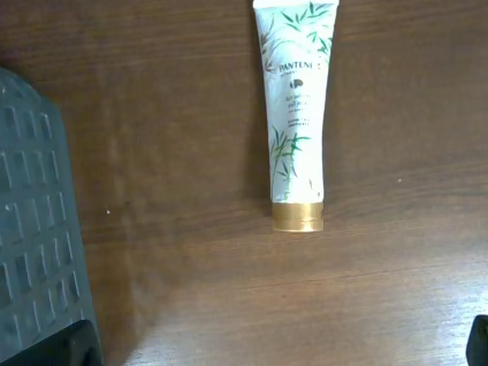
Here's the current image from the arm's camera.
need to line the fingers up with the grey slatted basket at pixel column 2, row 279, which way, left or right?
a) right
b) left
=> b
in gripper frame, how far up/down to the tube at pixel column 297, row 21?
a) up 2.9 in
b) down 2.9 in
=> a
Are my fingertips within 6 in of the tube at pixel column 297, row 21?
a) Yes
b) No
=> b
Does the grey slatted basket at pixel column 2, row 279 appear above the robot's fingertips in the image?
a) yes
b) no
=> a
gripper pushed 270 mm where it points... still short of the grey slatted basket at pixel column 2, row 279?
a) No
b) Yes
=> a
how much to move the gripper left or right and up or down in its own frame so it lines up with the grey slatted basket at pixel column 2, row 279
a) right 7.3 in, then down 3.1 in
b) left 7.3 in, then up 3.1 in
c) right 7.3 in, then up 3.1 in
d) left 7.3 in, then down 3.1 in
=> d
